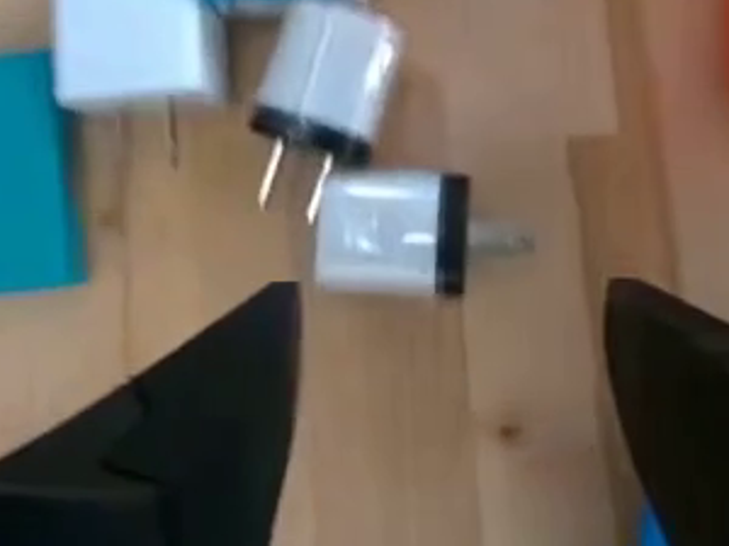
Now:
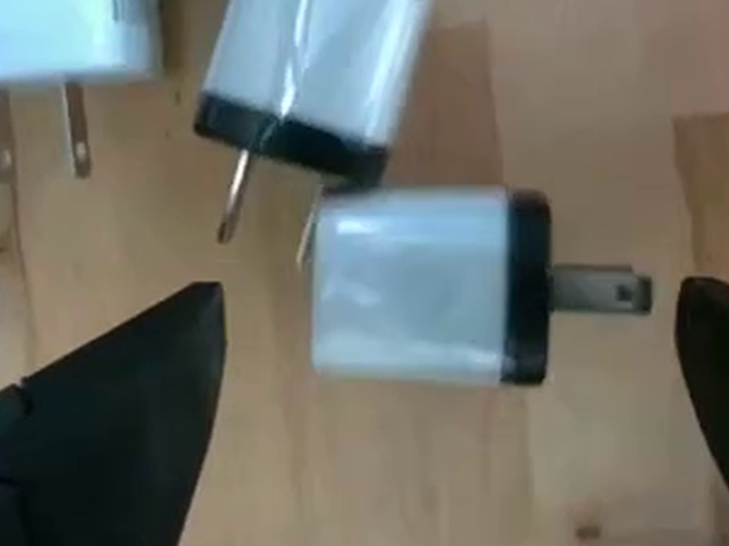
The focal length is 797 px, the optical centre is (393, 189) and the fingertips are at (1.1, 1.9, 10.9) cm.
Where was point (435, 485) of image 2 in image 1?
[398, 383]
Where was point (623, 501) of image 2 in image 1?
[533, 405]
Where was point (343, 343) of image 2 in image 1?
[336, 269]
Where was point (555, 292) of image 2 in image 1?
[471, 235]
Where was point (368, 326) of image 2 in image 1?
[351, 257]
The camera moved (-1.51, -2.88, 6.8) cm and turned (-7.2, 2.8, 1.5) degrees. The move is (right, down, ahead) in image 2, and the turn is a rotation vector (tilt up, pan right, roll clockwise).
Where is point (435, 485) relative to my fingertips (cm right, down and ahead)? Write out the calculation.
Match in image 1: (398, 383)
Lens distortion: small
Without the rotation = (398, 383) rotated by (7.2, -2.8, -1.5) degrees = (363, 280)
Disparity in y = 280 - 485 = -205 px
Pixels from centre = 280 - 189 = 91 px
Depth = (focal length × move down - pixels from centre × move ahead) / disparity = (797 × (-2.88) - 91 × 6.8) / (-205) = (-2295.36 - 618.8) / (-205) = -2914.16 / (-205) = 14.2 cm
Right of the camera = (x - centre x) × depth / focal length = (435 - 393) × 14.2 / 797 = 0.7 cm
Down from the camera = (y - centre y) × depth / focal length = (485 - 189) × 14.2 / 797 = 5.3 cm
Offset = (right, down, depth) - fingertips = (0.7, 5.3, 14.2) - (1.1, 1.9, 10.9) = (-0.4, 3.4, 3.3) cm
Between the fingers? no
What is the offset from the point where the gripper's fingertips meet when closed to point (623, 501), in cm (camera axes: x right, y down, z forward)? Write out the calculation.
Match in image 1: (533, 405)
Lens distortion: small
Without the rotation = (533, 405) rotated by (7.2, -2.8, -1.5) degrees = (494, 296)
Disparity in y = 296 - 501 = -205 px
Pixels from centre = 296 - 189 = 107 px
Depth = (focal length × move down - pixels from centre × move ahead) / disparity = (797 × (-2.88) - 107 × 6.8) / (-205) = (-2295.36 - 727.6) / (-205) = -3022.96 / (-205) = 14.7 cm
Right of the camera = (x - centre x) × depth / focal length = (623 - 393) × 14.7 / 797 = 4.2 cm
Down from the camera = (y - centre y) × depth / focal length = (501 - 189) × 14.7 / 797 = 5.8 cm
Offset = (right, down, depth) - fingertips = (4.2, 5.8, 14.7) - (1.1, 1.9, 10.9) = (3.1, 3.9, 3.8) cm
Between the fingers? no
